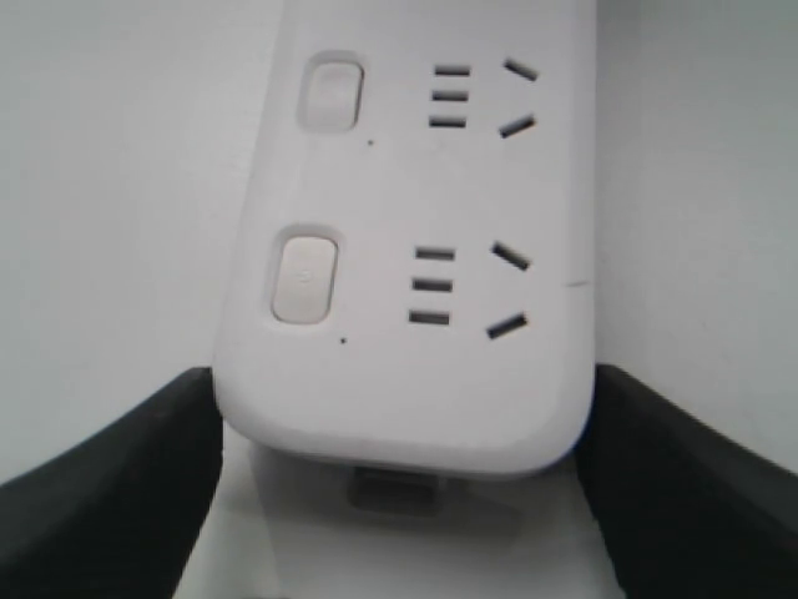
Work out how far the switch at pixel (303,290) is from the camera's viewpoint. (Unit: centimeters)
11.7 cm
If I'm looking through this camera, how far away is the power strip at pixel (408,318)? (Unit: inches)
4.4 in
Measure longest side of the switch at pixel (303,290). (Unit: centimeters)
1.7 cm
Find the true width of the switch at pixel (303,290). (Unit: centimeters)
1.1 cm
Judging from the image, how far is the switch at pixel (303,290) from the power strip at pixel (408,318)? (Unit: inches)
0.8 in
